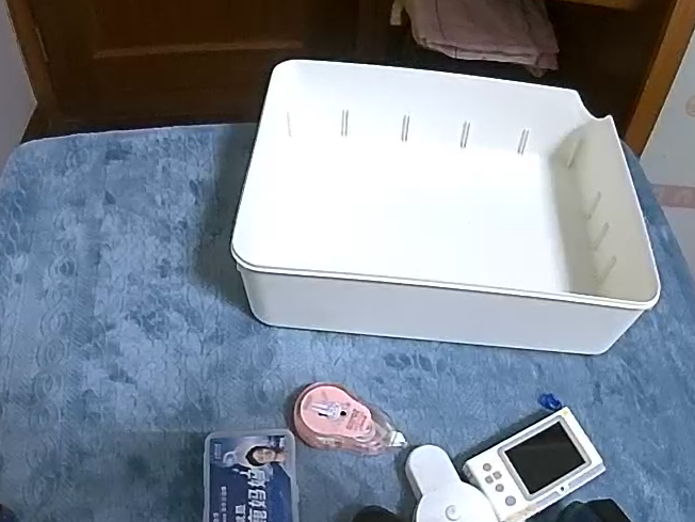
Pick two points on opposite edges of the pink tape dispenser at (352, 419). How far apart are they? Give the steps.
Real span ≈ 6.8 cm
Edges: (290, 411), (391, 424)
Span in the image = √((391 - 290)² + (424 - 411)²) = 102 px
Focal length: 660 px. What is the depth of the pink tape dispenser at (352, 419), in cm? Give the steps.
Depth = focal length × real span / span in the image = 660 × 6.8 / 102 = 44.0 cm
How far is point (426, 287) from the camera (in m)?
0.41
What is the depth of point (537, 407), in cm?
45.1
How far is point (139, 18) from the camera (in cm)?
138.7
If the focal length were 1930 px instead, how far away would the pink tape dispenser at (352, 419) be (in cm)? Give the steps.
Depth = focal length × real span / span in the image = 1930 × 6.8 / 102 = 128.7 cm
